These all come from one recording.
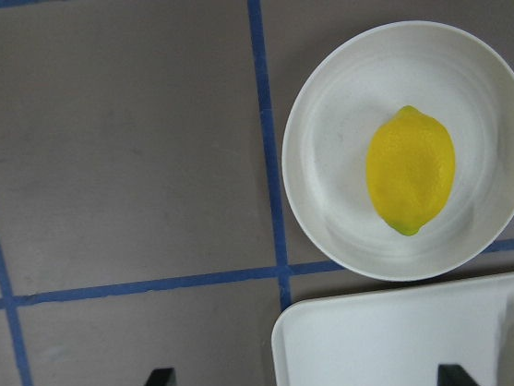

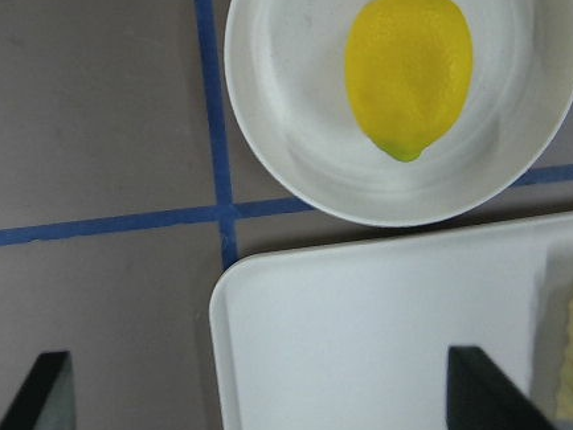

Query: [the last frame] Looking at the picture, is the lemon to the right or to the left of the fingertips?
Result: right
